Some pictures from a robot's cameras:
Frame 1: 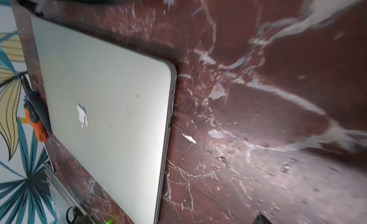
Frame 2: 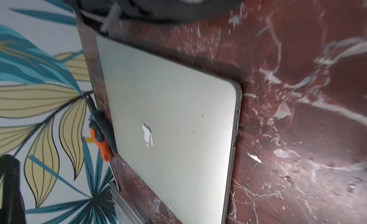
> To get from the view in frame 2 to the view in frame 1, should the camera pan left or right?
right
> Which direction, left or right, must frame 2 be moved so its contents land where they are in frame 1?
left
